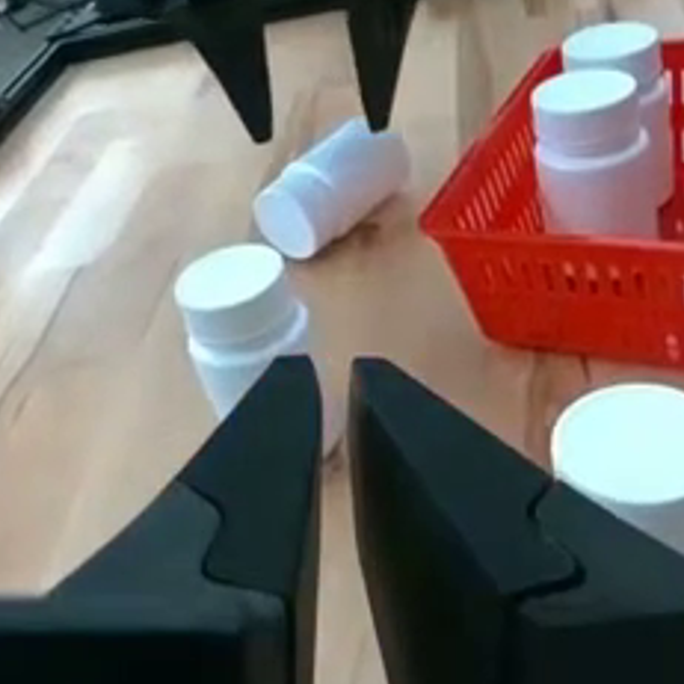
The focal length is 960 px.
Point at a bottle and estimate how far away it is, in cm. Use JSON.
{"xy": [641, 439], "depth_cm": 19.4}
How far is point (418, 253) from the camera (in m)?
0.42
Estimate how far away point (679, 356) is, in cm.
31.0
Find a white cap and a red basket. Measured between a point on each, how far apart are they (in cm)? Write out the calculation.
White cap: pixel (587, 99), depth: about 33.2 cm
Red basket: pixel (641, 300), depth: about 30.2 cm
Gap across the image: about 6.8 cm
Depth gap = 33.2 - 30.2 = 3.0 cm
Total distance = sqrt(gap across the image^2 + depth gap^2) = sqrt(6.8^2 + 3.0^2) = 7.4 cm
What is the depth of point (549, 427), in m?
0.31
